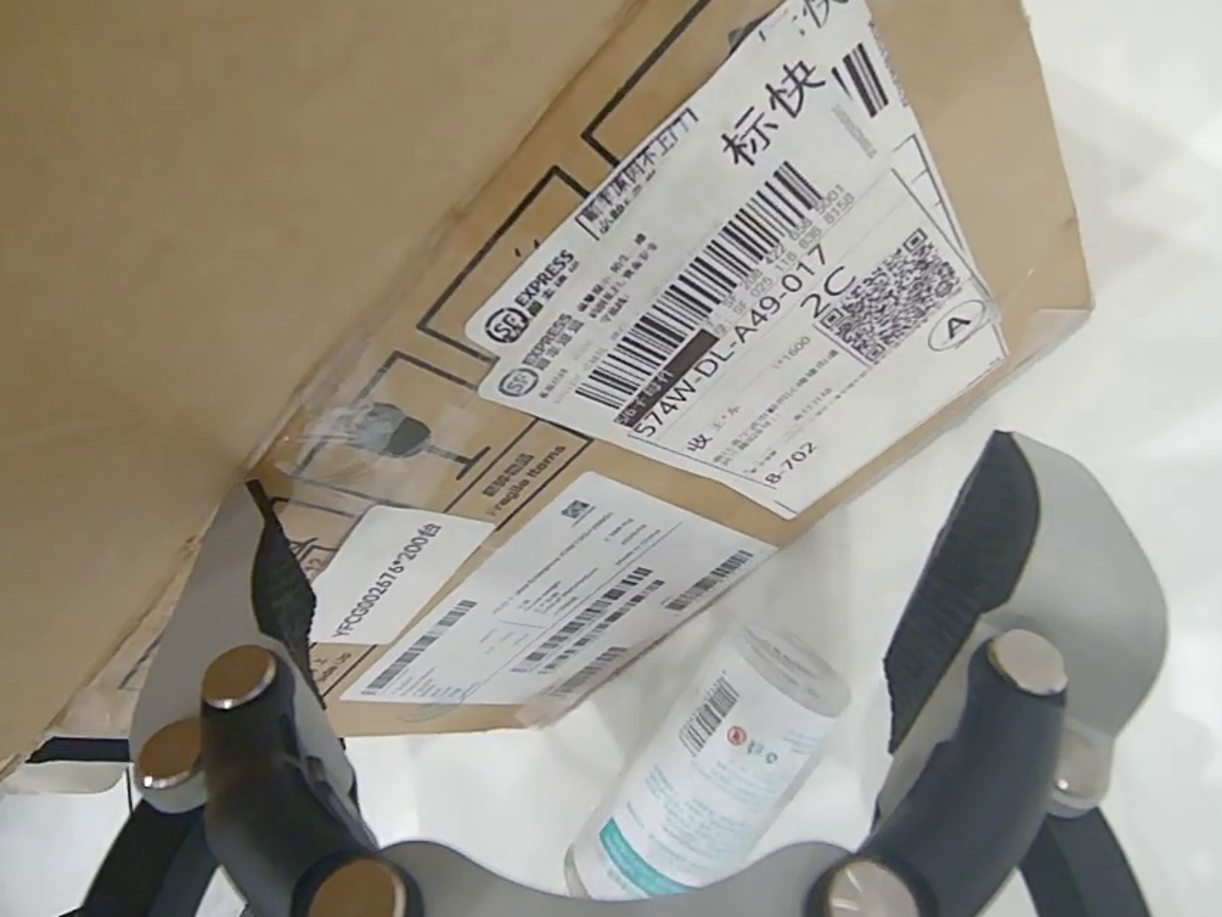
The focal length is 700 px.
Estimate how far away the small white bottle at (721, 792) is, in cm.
19.4
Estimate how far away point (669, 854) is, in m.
0.193
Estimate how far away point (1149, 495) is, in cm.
16.4
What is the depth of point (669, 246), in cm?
11.1
